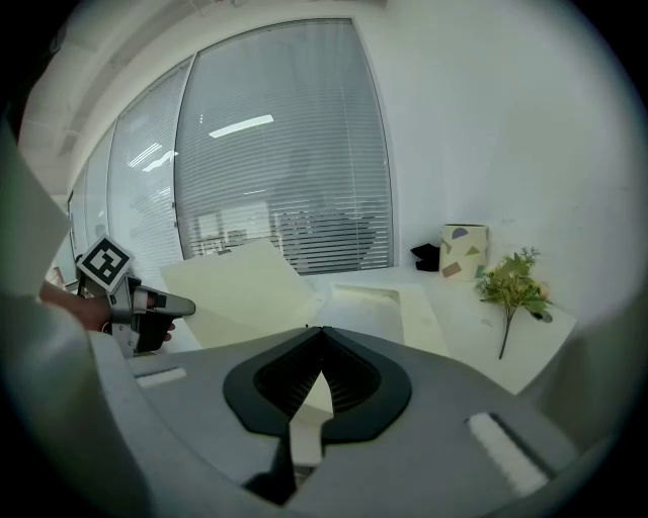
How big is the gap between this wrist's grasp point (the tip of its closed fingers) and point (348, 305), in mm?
299

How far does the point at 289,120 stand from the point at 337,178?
1.183ft

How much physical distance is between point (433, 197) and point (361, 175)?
0.344m

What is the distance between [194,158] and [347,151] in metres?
0.786

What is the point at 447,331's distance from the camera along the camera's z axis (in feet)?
0.786

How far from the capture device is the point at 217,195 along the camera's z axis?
0.626m

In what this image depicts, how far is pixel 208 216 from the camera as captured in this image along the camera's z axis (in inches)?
25.44

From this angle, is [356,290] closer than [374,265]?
Yes

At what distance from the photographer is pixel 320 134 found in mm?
570

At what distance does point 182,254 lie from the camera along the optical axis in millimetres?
664

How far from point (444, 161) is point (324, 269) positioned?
77.6cm

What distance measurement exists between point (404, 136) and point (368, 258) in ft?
1.923

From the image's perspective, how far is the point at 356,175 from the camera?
0.611m

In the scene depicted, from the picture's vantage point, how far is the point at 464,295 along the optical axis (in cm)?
33.6

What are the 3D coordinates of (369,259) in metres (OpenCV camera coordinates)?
(0.204, 0.022, 0.690)

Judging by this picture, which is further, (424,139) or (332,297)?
(424,139)

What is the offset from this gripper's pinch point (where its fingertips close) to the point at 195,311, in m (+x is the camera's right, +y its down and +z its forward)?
(-0.223, 0.048, 0.108)

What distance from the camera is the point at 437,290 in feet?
1.306

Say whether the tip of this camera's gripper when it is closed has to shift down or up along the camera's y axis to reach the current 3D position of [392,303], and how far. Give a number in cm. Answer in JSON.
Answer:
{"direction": "down", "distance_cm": 6.8}

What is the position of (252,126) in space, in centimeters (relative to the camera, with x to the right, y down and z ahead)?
(-34.1, -60.3, 55.4)

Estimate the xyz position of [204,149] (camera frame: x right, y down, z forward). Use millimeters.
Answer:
(-623, -544, 568)

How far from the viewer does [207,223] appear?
2.144 ft

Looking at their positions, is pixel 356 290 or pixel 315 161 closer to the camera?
pixel 356 290

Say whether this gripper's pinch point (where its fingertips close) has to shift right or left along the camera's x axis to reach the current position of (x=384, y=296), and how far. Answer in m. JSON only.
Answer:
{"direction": "right", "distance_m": 0.161}

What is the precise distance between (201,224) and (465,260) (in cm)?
114.1
